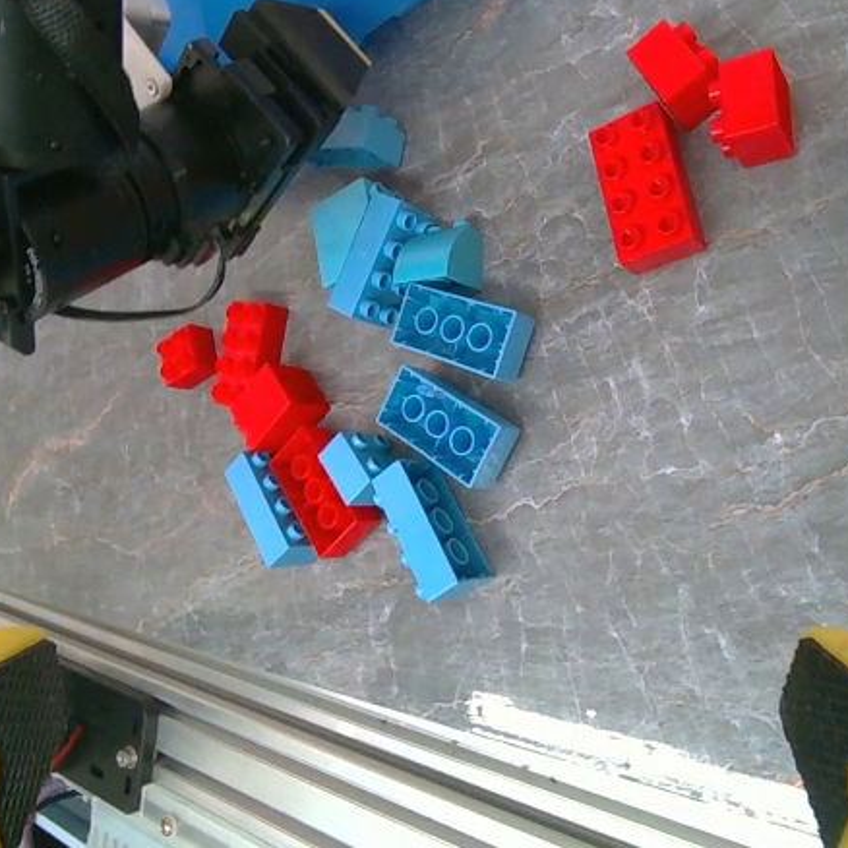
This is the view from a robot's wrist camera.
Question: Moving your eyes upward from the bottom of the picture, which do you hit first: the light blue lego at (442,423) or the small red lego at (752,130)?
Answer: the light blue lego

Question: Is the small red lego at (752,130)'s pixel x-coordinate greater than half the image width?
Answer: yes

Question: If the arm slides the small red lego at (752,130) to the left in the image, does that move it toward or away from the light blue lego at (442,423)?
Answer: toward

